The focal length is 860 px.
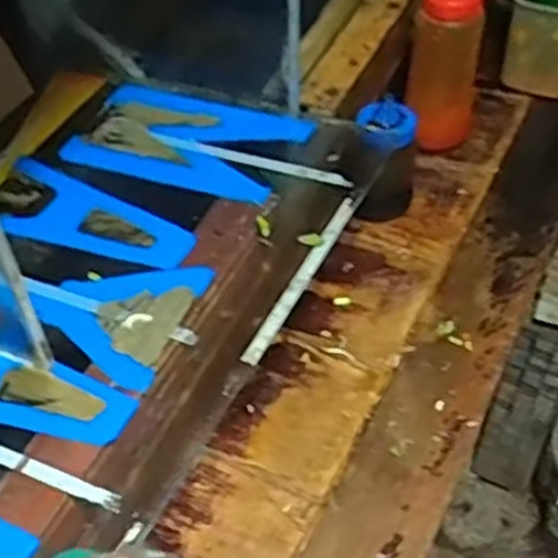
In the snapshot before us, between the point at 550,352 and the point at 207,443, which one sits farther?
the point at 550,352

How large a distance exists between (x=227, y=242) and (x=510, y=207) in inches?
14.58

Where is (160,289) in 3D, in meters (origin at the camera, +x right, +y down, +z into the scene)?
(-0.096, 0.009, 0.691)

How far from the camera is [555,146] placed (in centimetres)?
148.3

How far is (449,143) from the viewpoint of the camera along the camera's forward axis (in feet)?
3.420

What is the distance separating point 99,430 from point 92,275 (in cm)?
15.7

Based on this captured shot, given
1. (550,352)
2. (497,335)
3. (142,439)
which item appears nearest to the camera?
(142,439)

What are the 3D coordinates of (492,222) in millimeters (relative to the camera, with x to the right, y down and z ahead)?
(222, -56, 938)

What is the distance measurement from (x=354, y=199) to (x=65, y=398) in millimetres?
306

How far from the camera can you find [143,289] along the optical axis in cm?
69.3

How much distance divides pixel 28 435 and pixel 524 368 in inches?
41.08

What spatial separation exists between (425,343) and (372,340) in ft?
0.161

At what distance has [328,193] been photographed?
0.778m

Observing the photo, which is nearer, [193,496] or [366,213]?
[193,496]

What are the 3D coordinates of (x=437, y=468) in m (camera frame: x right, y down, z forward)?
(0.134, 0.161, 0.725)

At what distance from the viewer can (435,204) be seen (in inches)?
37.86

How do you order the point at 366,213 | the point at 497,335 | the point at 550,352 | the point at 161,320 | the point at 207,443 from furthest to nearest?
the point at 550,352, the point at 366,213, the point at 497,335, the point at 207,443, the point at 161,320

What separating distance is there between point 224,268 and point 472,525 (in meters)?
1.129

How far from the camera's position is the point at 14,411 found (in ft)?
1.987

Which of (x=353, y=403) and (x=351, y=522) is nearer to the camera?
(x=351, y=522)

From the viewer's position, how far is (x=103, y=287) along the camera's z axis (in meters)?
0.697

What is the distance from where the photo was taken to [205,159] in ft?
2.670

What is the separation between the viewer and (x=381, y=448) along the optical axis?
2.429 feet
